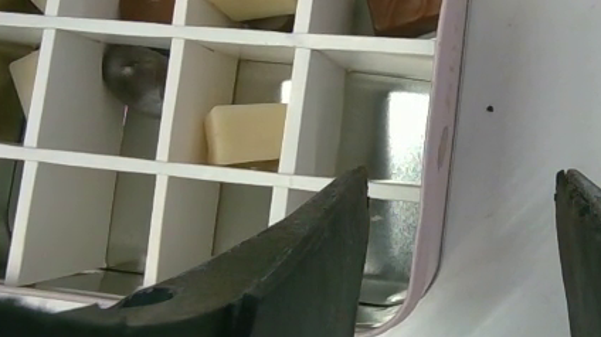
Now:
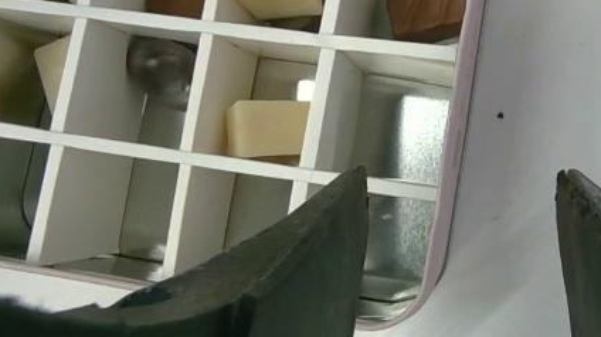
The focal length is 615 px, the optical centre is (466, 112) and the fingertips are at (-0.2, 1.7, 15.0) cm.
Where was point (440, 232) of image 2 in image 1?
[428, 233]
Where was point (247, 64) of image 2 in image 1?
[226, 68]
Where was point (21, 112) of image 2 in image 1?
[0, 128]
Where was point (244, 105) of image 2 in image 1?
[221, 111]
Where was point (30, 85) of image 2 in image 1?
[7, 100]
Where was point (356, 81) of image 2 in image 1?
[338, 80]
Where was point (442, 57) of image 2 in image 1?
[422, 51]
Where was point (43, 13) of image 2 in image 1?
[11, 25]
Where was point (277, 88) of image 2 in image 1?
[259, 91]
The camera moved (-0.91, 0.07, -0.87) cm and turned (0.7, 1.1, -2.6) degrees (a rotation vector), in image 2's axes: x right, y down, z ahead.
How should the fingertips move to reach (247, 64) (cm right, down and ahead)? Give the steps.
Match in image 1: (226, 68)
Lens distortion: small
With the camera's turn undone = (226, 68) rotated by (-0.7, -1.1, 2.6) degrees = (215, 64)
Parallax in x = 215 - 247 = -32 px
Pixels from centre = 215 - 466 = -251 px
Depth = (focal length × move right - pixels from centre × move ahead) / parallax = (615 × (-0.91) - (-251) × (-0.87)) / (-32) = (-559.65 - 218.37) / (-32) = -778.02 / (-32) = 24.3 cm
Right of the camera = (x - centre x) × depth / focal length = (247 - 466) × 24.3 / 615 = -8.7 cm
Down from the camera = (y - centre y) × depth / focal length = (64 - 112) × 24.3 / 615 = -1.9 cm
Offset = (right, down, depth) - fingertips = (-8.7, -1.9, 24.3) - (-0.2, 1.7, 15.0) = (-8.5, -3.6, 9.3) cm
Between the fingers? no
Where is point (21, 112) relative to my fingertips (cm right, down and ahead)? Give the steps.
Match in image 1: (0, 128)
Lens distortion: small
With the camera's turn undone = (0, 128) rotated by (-0.7, -1.1, 2.6) degrees = (-19, 114)
Parallax in x = -19 - 21 = -40 px
Pixels from centre = -19 - 466 = -485 px
Depth = (focal length × move right - pixels from centre × move ahead) / parallax = (615 × (-0.91) - (-485) × (-0.87)) / (-40) = (-559.65 - 421.95) / (-40) = -981.6 / (-40) = 24.5 cm
Right of the camera ≈ -17.9 cm
Down from the camera ≈ 0.0 cm
Offset = (right, down, depth) - fingertips = (-17.9, 0.0, 24.5) - (-0.2, 1.7, 15.0) = (-17.7, -1.7, 9.5) cm
Between the fingers? no
